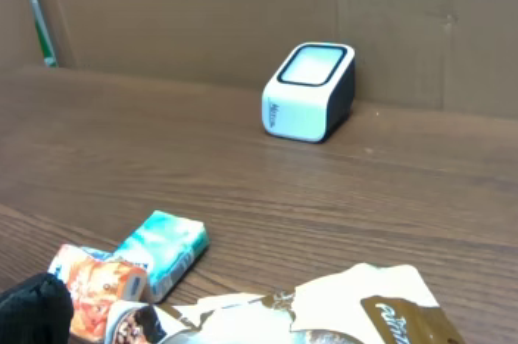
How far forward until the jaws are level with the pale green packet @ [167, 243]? Something like 23.2 cm.
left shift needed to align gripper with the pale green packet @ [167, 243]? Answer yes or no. yes
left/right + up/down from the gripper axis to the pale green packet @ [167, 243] Shift 10.8 cm to the left and 17.1 cm down.
